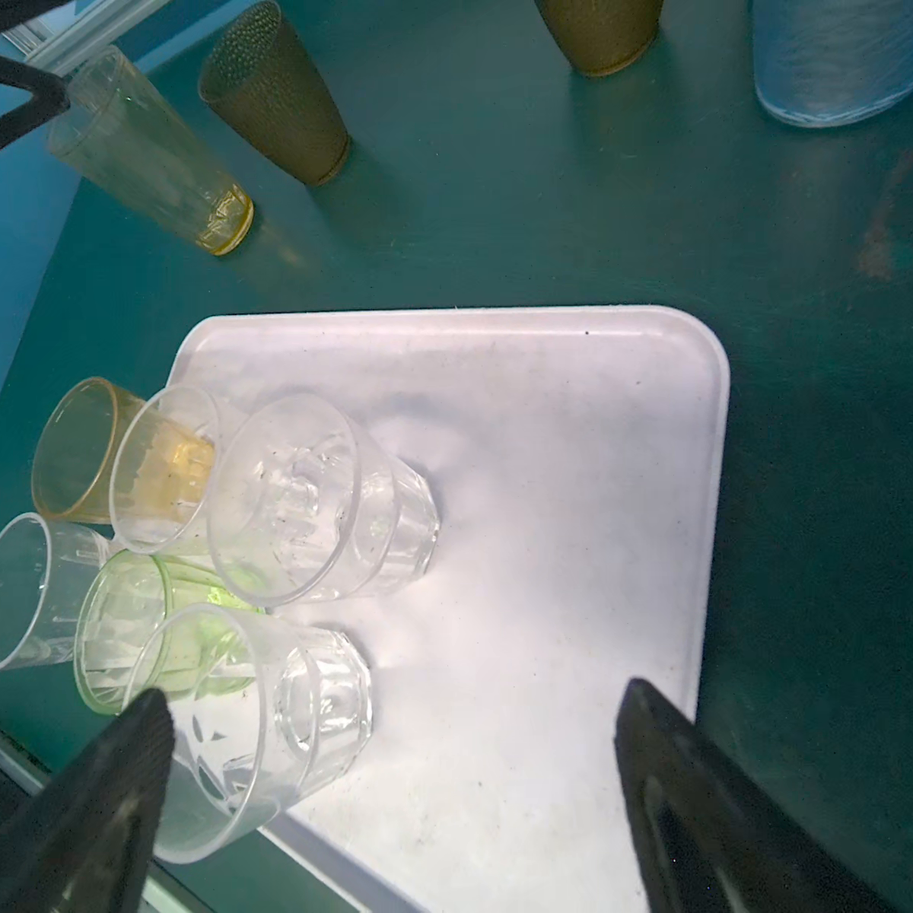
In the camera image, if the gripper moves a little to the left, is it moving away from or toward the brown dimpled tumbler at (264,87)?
Toward.

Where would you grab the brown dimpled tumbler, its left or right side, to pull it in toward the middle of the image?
Right.

